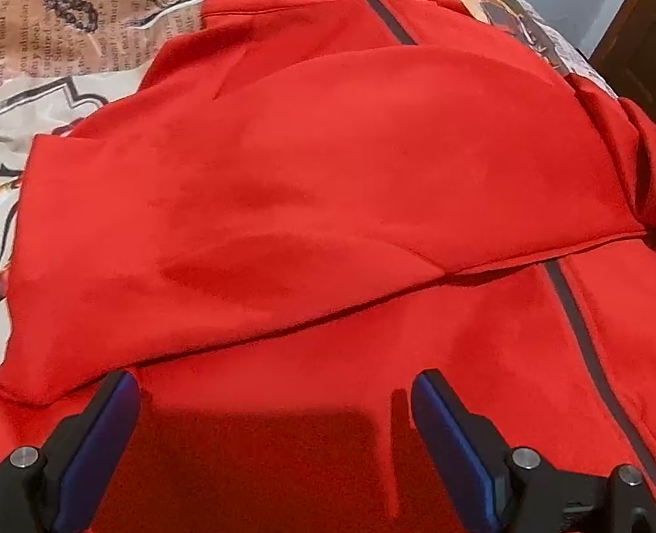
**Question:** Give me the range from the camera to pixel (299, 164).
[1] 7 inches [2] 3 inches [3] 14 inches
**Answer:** 1

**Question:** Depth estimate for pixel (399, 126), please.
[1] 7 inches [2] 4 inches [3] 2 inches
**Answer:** 1

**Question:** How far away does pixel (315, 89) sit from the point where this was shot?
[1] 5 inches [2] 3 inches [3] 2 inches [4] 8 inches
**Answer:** 4

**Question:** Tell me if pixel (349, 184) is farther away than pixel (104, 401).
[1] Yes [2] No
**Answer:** 1

